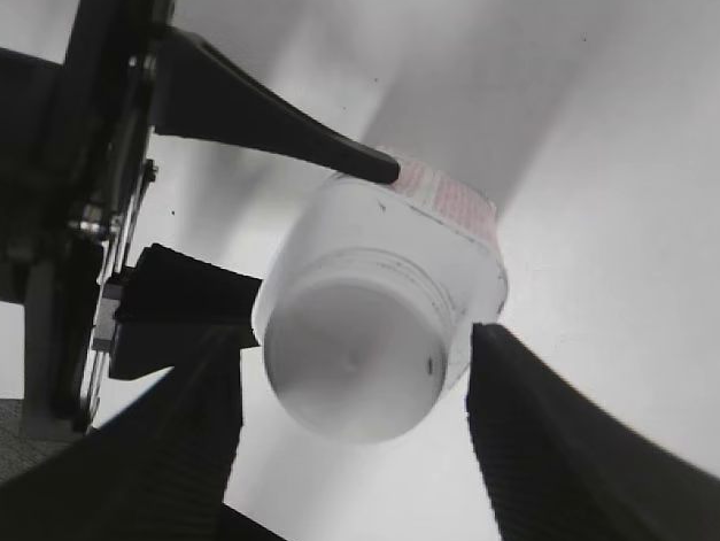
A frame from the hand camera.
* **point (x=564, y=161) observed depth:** 21.2 centimeters.
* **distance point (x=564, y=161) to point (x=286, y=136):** 11.4 centimeters.
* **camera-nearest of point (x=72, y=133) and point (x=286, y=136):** Point (x=72, y=133).
